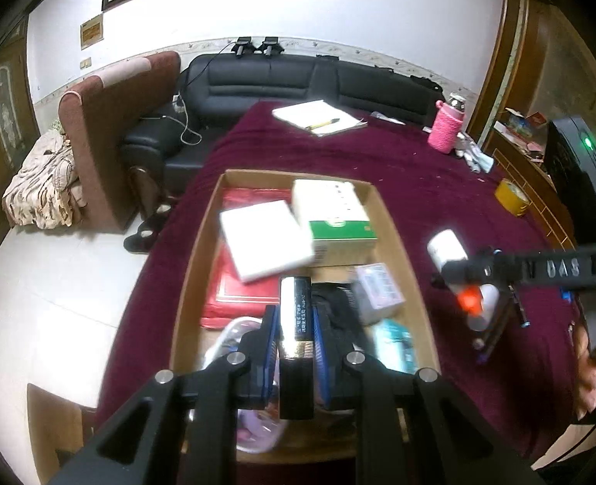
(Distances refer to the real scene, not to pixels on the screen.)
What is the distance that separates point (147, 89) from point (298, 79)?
902 mm

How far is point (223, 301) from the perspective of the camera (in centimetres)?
18.7

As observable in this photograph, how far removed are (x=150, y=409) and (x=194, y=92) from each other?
5.230 ft

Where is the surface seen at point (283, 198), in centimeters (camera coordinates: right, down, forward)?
(-1.7, -5.4, 28.2)

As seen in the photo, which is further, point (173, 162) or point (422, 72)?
point (422, 72)

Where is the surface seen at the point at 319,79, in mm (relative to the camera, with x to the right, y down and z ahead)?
(129, -983, 1182)

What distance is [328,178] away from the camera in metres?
0.297

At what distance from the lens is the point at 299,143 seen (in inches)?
17.23

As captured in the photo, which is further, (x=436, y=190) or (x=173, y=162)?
(x=173, y=162)

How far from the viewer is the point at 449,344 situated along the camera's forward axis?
203 mm

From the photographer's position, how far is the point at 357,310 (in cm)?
18.4

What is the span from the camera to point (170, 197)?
1.128 meters

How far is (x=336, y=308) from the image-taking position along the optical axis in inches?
6.83

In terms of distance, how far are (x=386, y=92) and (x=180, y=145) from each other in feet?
4.187

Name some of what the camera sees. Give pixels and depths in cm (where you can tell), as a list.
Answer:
- brown armchair (104, 144): 78.1 cm
- red packet (239, 295): 19.1 cm
- white flat box (264, 239): 20.9 cm
- yellow tape roll (511, 196)
- black sofa (297, 82): 119.0 cm
- pink knitted cup (447, 126): 50.3 cm

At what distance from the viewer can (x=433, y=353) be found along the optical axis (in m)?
0.161

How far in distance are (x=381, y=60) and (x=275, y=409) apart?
1.863 m
